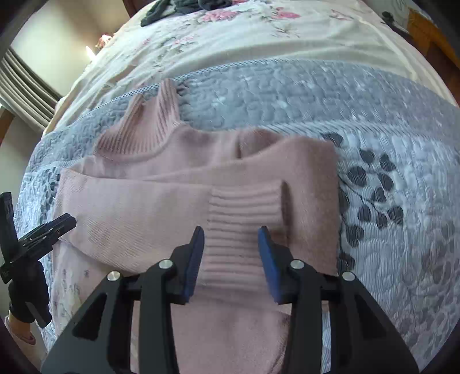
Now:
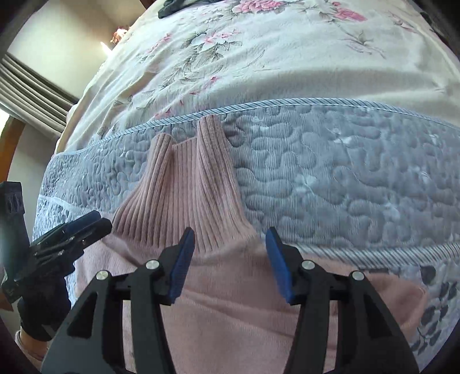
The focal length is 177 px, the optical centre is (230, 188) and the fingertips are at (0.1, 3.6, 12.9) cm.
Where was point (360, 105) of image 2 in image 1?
[262, 61]
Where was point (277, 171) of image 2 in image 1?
[203, 100]
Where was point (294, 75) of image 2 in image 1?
[222, 54]
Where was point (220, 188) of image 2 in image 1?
[168, 111]
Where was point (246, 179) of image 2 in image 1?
[185, 108]
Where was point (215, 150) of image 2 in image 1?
[168, 95]
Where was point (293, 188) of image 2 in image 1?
[211, 105]
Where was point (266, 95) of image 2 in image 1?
[205, 67]
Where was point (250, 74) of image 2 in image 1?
[196, 57]
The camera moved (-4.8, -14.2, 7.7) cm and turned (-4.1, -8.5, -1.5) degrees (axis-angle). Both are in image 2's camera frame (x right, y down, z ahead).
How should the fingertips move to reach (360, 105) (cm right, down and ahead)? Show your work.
In image 1: (262, 61)
Lens distortion: too large to triangulate
Depth ~ 14.1 cm
Right of the camera ~ 14.5 cm
Down from the camera ~ -9.3 cm
From the fingertips = (right, down, depth) - fingertips = (14.5, -9.3, 14.1) - (0.1, 3.6, 12.9) = (14.4, -12.9, 1.2) cm
Is that point where the fingertips would close? no
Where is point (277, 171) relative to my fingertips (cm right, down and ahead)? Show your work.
In image 1: (203, 100)
Lens distortion: too large to triangulate
Depth ~ 17.0 cm
Right of the camera = (x - centre x) * depth / focal length = (277 - 230) * 17.0 / 177 = 4.5 cm
Down from the camera = (y - centre y) * depth / focal length = (171 - 188) * 17.0 / 177 = -1.6 cm
From the fingertips = (right, down, depth) - fingertips = (4.5, -1.6, 17.0) - (0.1, 3.6, 12.9) = (4.4, -5.2, 4.1) cm
Is that point where the fingertips would close? no
